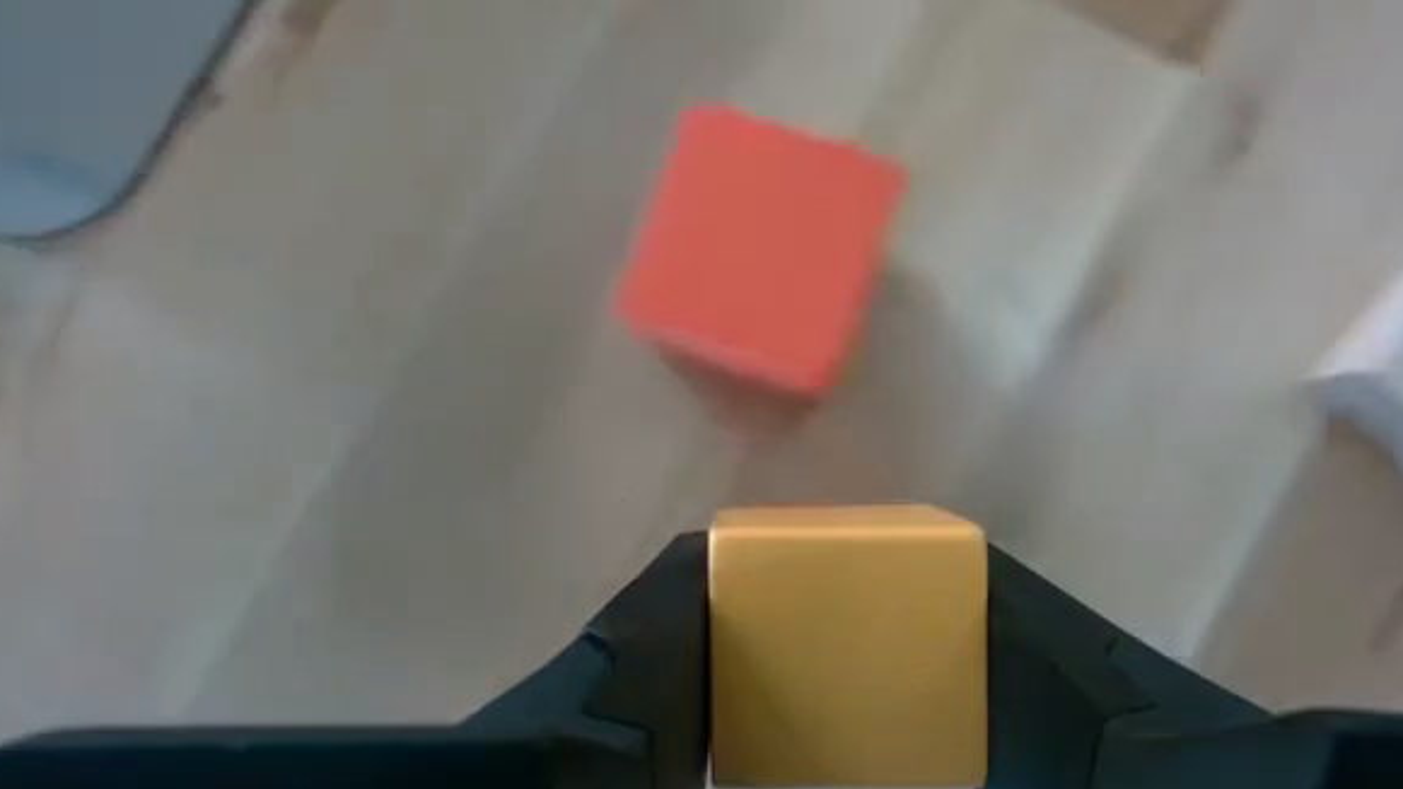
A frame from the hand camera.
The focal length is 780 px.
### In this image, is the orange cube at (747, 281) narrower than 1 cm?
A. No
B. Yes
A.

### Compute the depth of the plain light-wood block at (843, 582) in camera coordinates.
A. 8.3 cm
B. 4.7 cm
A.

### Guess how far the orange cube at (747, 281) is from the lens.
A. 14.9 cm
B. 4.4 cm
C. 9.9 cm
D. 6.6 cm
C.

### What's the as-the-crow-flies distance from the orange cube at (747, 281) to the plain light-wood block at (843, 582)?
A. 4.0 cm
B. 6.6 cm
A.

